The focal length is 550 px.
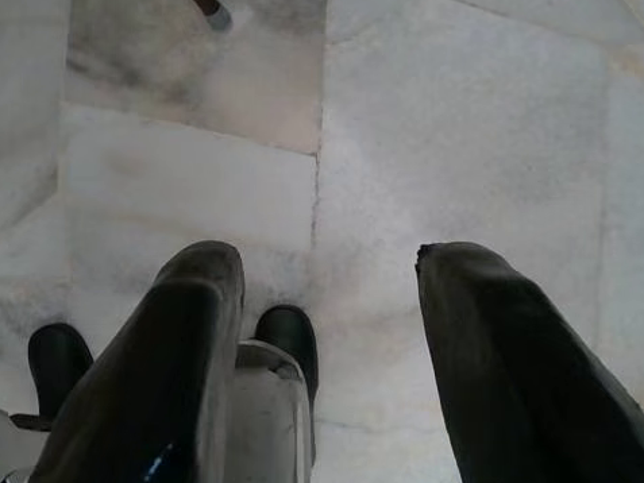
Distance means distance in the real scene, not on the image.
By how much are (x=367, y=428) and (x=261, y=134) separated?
36.0 cm

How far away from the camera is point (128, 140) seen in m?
0.633

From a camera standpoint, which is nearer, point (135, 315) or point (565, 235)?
point (135, 315)

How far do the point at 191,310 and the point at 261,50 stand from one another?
1.988 feet

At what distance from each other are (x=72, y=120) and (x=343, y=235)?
0.350 m

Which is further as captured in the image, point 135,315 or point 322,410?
point 322,410

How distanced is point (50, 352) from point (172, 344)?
629 millimetres

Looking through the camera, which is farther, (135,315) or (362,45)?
(362,45)

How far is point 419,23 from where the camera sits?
2.040 ft

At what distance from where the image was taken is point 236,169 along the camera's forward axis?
0.630 metres

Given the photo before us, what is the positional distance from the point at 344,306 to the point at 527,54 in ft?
1.174

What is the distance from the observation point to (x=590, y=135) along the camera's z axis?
0.622 metres

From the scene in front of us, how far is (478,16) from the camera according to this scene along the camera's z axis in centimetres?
62.1

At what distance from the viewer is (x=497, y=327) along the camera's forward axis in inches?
2.75

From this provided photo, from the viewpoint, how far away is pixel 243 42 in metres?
0.626

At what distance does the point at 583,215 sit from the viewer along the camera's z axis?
0.625m

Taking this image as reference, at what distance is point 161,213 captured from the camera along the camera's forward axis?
24.92 inches

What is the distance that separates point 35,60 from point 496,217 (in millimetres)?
576

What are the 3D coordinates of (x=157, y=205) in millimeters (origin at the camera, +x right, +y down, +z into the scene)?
(-194, -42, 633)

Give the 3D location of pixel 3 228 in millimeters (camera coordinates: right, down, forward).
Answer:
(-382, -16, 640)

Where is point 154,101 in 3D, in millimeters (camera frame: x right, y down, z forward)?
(-198, -165, 631)
